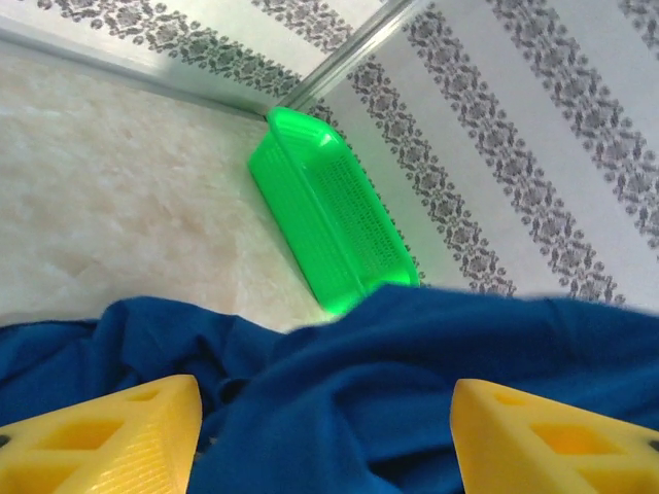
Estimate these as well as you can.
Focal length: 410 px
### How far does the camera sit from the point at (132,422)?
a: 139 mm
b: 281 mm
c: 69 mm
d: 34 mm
c

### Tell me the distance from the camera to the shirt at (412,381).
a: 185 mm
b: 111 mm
a

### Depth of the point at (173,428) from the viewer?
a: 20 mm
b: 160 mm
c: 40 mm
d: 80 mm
d

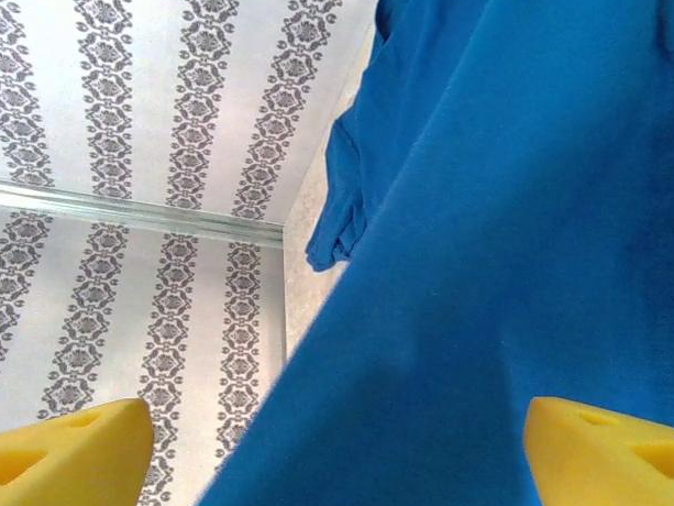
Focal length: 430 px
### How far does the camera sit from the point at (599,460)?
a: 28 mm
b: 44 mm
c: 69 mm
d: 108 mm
c

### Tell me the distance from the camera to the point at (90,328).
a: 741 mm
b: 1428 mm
a

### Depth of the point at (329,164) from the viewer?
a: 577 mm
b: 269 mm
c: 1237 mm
a

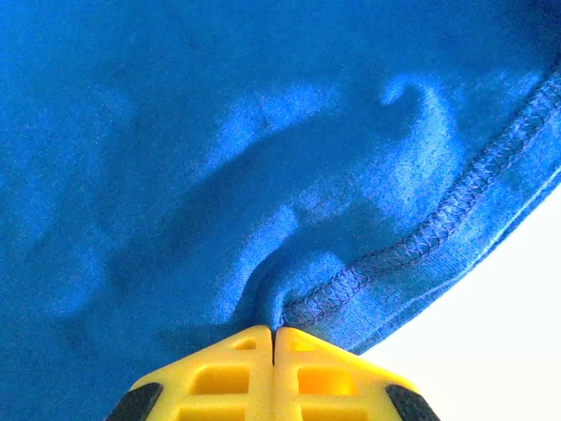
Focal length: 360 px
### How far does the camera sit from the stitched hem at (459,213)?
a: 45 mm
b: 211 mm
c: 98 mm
c

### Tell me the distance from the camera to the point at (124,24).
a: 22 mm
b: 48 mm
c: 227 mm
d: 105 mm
d

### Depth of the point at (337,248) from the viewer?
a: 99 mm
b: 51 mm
a

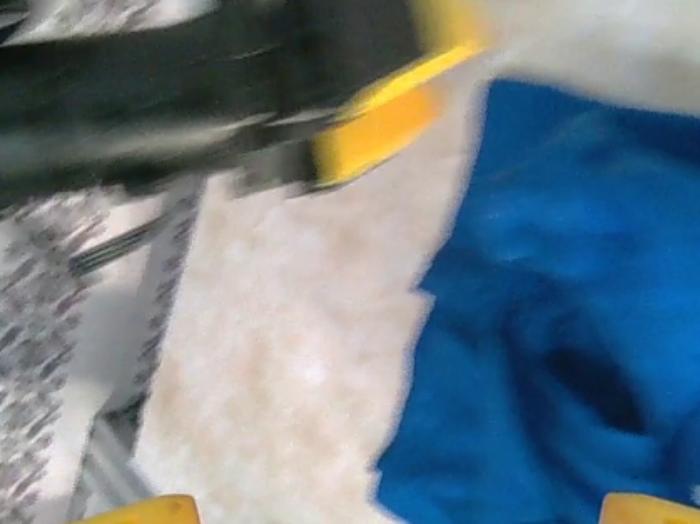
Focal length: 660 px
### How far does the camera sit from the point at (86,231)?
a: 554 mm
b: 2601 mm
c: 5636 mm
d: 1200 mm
a

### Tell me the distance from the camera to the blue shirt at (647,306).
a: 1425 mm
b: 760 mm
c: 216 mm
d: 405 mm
c

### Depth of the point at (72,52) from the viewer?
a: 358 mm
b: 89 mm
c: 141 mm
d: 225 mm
d

